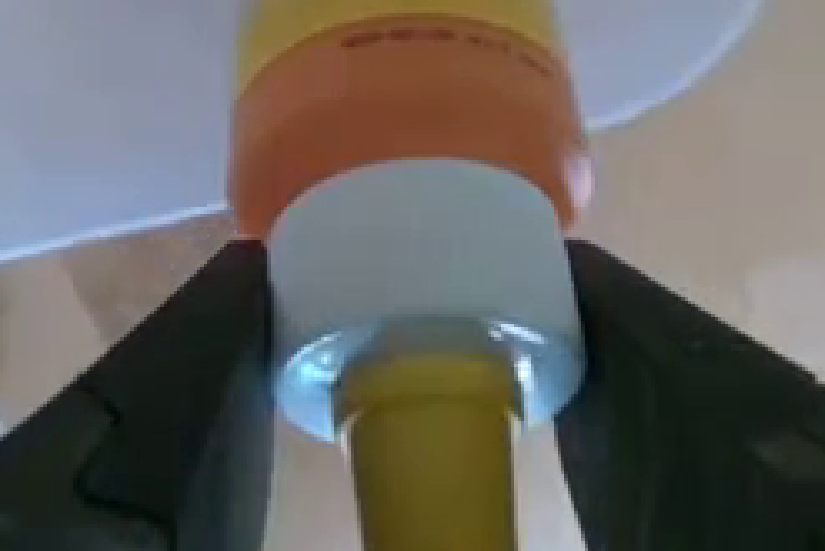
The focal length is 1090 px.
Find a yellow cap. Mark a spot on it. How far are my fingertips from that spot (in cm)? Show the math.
Where the fingertips would meet: pixel (391, 299), depth ≈ 10.9 cm
Yellow cap: pixel (425, 409), depth ≈ 8.2 cm
Ahead = object depth − fingertip depth = 8.2 − 10.9 = -2.7 cm
Right of the fingertips ≈ 0.0 cm
Down from the fingertips ≈ 0.4 cm
Total distance = √(ahead² + right² + down²) = √((-2.7)² + 0.0² + 0.4²) = 2.7 cm
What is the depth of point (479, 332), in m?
0.084
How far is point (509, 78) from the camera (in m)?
0.096
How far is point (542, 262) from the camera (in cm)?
8.8
